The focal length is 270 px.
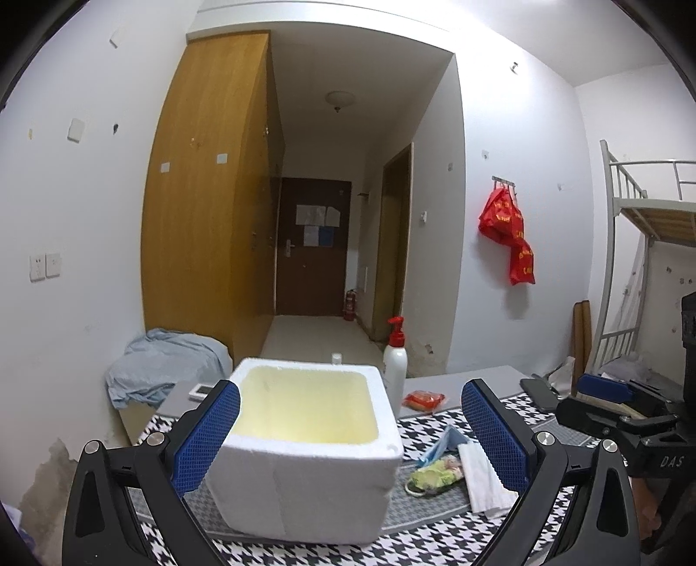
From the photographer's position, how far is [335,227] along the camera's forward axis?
12.645 ft

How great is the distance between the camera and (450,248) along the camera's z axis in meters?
1.552

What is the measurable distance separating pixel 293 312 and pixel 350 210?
5.755 feet

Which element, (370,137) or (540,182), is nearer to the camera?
(540,182)

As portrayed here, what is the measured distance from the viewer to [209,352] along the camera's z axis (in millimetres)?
1224

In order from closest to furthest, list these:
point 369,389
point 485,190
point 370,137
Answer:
point 369,389, point 485,190, point 370,137

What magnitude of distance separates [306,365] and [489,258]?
4.836 ft

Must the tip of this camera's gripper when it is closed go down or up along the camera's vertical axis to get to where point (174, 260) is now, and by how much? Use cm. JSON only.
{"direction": "up", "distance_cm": 27.2}

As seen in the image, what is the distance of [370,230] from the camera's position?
3.296m

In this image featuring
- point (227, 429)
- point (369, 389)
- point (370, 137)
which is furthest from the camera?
point (370, 137)

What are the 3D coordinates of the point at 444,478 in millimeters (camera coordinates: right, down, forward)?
(126, 235, 287)

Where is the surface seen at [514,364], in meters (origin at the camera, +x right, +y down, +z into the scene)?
(1.211, 0.453, 1.674)

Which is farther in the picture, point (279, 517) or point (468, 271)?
point (468, 271)

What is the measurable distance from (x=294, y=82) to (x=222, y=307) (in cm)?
204.8

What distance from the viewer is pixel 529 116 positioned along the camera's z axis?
4.282ft

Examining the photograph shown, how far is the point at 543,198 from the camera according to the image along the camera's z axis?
1454 mm

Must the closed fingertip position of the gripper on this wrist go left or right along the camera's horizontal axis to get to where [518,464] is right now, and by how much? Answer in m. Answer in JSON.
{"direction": "right", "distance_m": 0.052}

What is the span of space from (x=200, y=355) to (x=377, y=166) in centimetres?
292.6

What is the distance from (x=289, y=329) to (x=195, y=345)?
2.121 meters

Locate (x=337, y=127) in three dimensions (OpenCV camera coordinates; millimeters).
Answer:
(-161, -2194, 2837)

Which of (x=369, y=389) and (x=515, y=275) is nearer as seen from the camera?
(x=369, y=389)

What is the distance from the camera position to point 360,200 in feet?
12.524

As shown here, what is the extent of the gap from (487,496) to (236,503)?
305 millimetres

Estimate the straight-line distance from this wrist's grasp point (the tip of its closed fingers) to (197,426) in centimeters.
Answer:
7.8

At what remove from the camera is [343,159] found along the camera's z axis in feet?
11.940

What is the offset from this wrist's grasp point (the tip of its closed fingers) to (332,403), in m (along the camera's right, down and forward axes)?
(-0.024, 0.098, 0.207)

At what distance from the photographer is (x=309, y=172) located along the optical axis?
142.06 inches
